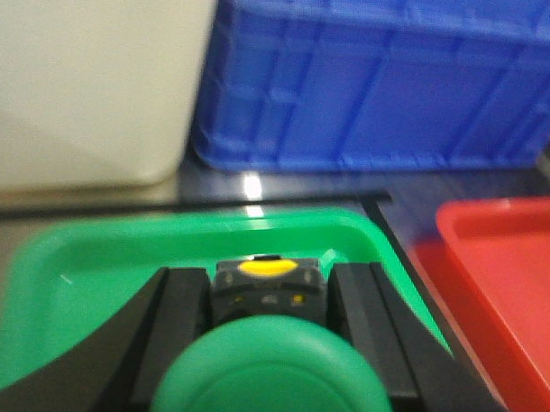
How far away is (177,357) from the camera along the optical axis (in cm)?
8.5

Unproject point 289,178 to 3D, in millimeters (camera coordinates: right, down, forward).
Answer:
(14, -26, 430)

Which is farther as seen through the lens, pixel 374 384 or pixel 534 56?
pixel 534 56

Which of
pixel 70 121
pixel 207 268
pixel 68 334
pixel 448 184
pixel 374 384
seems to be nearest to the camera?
pixel 374 384

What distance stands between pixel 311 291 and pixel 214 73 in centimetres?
29.5

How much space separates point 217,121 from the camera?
38.4 cm

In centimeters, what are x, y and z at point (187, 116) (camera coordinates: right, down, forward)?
(-7.1, -7.3, 36.2)

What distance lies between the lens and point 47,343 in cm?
26.3

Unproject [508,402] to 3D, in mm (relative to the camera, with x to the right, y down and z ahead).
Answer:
(156, 131, 309)

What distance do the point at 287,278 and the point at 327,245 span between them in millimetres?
263

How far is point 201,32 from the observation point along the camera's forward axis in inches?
11.87

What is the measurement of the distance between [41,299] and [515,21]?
1.390 feet

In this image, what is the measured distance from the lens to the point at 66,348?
271 mm

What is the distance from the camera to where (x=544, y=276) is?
0.412 meters

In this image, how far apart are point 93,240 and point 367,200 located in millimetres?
253

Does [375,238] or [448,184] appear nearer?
[375,238]

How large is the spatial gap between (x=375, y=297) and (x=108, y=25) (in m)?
0.238

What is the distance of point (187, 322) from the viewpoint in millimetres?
95

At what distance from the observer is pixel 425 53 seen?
38.0 cm

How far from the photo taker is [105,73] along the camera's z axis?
11.19 inches

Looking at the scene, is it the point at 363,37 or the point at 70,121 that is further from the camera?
the point at 363,37

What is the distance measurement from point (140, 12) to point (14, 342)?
0.198 m

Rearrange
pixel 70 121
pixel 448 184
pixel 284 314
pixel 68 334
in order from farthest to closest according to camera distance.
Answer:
pixel 448 184
pixel 70 121
pixel 68 334
pixel 284 314
